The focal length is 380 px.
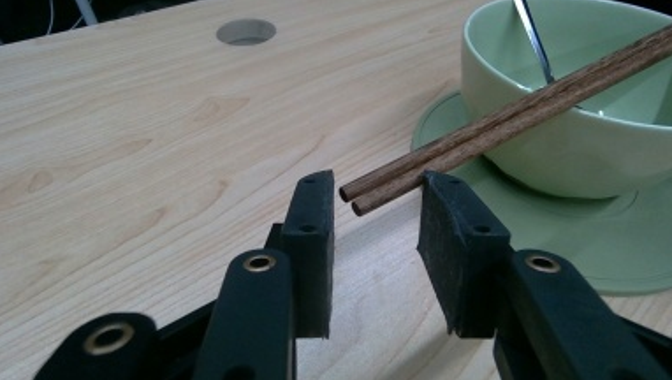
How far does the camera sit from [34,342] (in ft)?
0.49

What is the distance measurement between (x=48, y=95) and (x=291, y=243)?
27.2 centimetres

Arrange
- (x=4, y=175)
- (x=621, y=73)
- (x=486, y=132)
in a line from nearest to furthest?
(x=486, y=132) < (x=621, y=73) < (x=4, y=175)

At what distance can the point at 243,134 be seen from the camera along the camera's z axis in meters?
0.23

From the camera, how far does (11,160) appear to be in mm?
216

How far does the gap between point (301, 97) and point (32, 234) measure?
16.7 cm

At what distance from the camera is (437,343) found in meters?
0.15

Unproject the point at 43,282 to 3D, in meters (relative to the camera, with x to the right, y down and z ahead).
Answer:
(-0.126, 0.040, 0.166)

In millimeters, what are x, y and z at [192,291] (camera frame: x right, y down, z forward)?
(-61, 43, 164)

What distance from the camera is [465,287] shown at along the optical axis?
0.08 metres

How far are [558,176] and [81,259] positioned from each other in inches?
8.49

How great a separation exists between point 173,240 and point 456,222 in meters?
0.14

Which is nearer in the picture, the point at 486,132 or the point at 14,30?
the point at 486,132

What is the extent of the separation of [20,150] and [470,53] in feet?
0.82

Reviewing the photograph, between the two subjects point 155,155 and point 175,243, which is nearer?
point 175,243

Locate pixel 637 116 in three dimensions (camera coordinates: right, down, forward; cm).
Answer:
(16.6, -4.0, 20.5)

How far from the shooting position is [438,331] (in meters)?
0.15

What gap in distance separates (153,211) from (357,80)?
0.535ft

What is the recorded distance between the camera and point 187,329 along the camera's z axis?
0.07m

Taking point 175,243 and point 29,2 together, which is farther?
point 29,2

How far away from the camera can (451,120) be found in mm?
238

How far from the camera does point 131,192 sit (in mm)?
201

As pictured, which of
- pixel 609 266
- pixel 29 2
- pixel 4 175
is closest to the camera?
pixel 609 266
